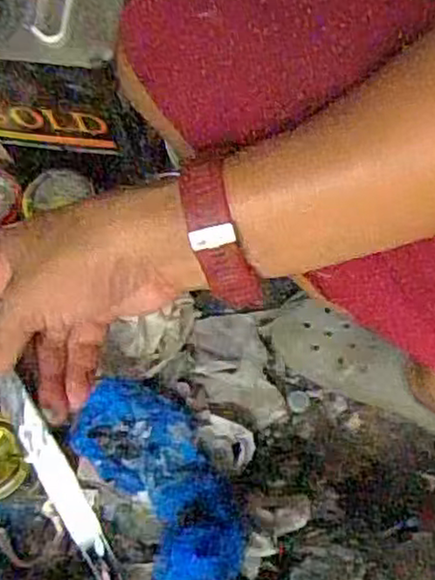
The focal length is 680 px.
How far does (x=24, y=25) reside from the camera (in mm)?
579

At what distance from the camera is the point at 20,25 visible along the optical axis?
0.579 metres

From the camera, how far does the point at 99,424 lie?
651 mm

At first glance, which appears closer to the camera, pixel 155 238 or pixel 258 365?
pixel 155 238

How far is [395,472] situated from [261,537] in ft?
0.523

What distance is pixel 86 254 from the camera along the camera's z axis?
325mm

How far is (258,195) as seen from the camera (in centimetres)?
31.7

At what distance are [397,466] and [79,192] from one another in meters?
0.438

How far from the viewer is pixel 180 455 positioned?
26.38 inches

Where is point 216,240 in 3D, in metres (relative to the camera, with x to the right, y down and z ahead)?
(0.000, -0.023, 0.317)

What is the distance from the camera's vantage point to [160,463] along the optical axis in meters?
0.665

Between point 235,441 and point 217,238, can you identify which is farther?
point 235,441

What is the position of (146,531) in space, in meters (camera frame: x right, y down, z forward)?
(-0.070, 0.242, 0.691)

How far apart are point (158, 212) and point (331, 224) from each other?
0.266ft

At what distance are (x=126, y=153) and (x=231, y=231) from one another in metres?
0.411

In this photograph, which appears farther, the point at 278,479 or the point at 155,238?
the point at 278,479

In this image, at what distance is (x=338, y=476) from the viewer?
2.308 ft

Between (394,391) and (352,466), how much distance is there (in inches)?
4.07

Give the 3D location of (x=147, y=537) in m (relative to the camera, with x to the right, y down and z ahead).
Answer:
(-0.069, 0.247, 0.690)

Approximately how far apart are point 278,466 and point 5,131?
0.436 metres

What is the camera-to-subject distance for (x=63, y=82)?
0.599 m
